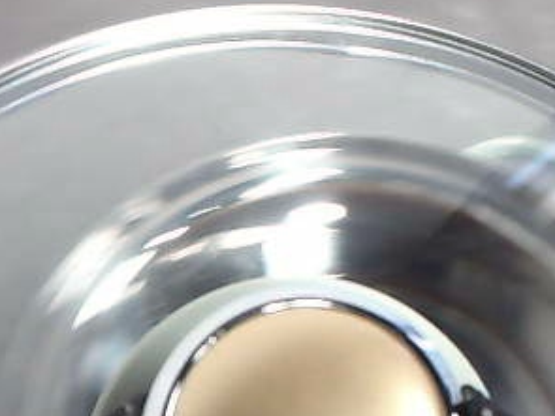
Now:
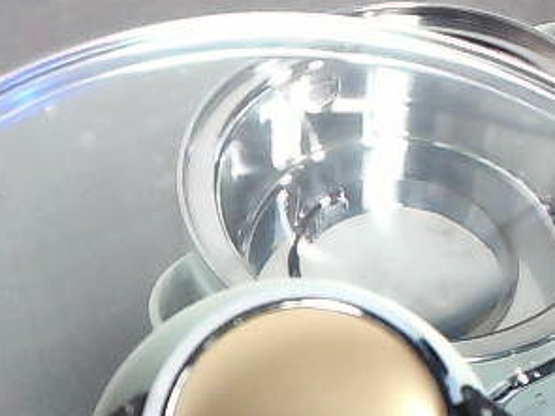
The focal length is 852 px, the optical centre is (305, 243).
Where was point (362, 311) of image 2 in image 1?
moved
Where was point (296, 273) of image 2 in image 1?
out of view
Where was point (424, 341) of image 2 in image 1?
moved
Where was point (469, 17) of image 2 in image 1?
[376, 145]
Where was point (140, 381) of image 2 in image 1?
moved
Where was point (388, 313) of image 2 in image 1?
moved
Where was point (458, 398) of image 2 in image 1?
on the gripper
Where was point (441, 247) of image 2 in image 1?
out of view
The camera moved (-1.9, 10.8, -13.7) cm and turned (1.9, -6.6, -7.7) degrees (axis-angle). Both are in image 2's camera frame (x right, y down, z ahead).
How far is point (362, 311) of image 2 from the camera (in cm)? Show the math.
In image 1: it moved, so can't triangulate
Depth ≈ 11.8 cm
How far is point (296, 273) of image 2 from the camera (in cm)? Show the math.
In image 1: out of view, so can't triangulate
Depth ≈ 40.1 cm
